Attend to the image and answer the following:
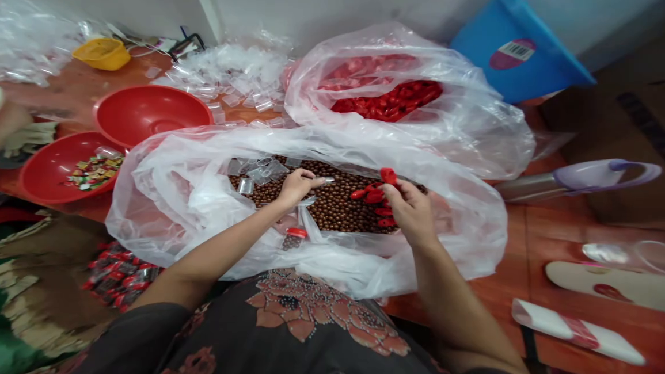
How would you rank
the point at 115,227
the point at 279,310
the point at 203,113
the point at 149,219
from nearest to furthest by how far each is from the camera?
the point at 279,310, the point at 115,227, the point at 149,219, the point at 203,113

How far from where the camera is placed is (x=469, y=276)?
1.195 ft

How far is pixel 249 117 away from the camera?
1.721ft

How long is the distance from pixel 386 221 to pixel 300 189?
197 mm

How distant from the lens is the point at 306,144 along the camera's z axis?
391 millimetres

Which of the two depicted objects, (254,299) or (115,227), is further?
(115,227)

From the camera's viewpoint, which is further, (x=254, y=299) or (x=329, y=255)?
(x=329, y=255)

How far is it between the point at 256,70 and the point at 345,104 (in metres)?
0.328

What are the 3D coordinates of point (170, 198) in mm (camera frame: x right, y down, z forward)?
(-333, 32, 310)

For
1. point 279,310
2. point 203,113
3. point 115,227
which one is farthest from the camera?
point 203,113

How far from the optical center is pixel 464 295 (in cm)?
29.5

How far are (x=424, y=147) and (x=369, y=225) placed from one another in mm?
242

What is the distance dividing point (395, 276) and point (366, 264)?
56 millimetres

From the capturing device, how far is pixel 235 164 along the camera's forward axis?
42.5 centimetres

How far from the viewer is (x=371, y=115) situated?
1.742 ft

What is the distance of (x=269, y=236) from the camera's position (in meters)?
0.350

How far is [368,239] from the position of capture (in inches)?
14.58

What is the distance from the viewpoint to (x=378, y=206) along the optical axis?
41.1cm

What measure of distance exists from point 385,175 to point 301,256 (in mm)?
240

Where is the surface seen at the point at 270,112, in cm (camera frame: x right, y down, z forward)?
(-19.2, -30.5, 53.5)

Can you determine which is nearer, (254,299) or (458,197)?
(254,299)

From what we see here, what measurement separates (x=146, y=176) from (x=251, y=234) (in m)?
0.288

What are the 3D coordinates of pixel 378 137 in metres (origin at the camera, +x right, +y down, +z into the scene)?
(0.084, -0.128, 0.381)
